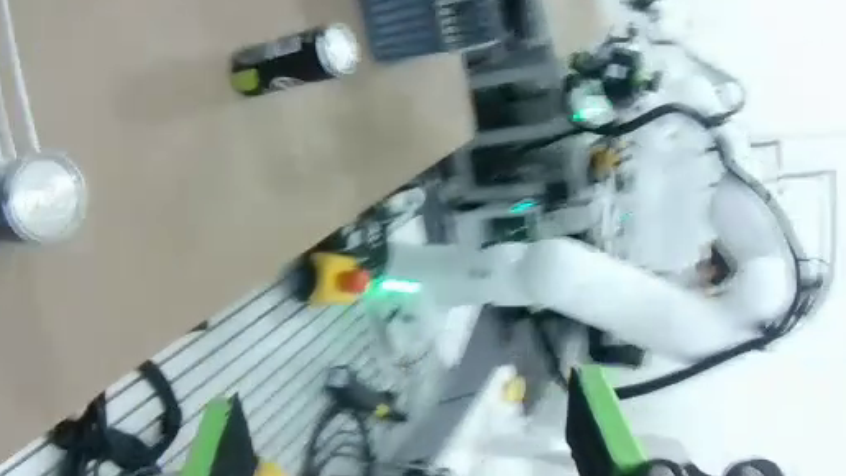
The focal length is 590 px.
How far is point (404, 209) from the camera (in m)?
1.184
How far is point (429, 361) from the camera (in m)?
1.280
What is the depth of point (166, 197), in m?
0.561
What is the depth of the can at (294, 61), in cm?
62.6
